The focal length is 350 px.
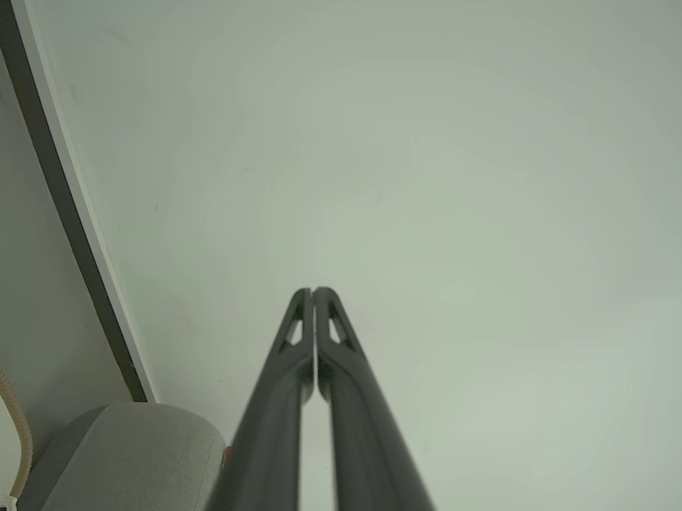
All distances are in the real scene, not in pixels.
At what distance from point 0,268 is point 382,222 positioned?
2.173 ft

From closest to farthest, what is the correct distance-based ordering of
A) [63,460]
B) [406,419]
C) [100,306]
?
[63,460]
[100,306]
[406,419]

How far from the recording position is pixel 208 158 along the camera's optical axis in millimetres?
595

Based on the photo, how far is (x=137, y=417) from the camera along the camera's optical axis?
0.593 meters

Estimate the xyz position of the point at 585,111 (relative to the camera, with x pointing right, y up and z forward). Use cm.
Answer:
(39.5, 23.5, 59.7)

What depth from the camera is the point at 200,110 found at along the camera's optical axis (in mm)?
556

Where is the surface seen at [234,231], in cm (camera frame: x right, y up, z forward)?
(-21.2, 4.9, 66.7)

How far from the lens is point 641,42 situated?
550 millimetres

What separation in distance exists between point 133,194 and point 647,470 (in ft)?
5.717

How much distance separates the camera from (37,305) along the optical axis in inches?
22.28

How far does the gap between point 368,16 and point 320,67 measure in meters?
0.096

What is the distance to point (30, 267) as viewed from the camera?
55.4 cm

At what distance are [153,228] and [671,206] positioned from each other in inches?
39.24

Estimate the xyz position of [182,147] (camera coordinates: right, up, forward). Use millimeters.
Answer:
(-276, 190, 583)

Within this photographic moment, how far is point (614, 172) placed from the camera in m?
0.651

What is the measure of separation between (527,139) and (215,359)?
80.8 centimetres

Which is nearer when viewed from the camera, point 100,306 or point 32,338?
point 32,338

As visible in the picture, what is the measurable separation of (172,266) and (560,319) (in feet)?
2.860

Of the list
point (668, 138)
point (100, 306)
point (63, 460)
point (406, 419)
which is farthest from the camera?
point (406, 419)

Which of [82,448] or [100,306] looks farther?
[100,306]

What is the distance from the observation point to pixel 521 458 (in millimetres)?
1100

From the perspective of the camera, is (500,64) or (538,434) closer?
(500,64)

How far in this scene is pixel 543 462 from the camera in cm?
111.5
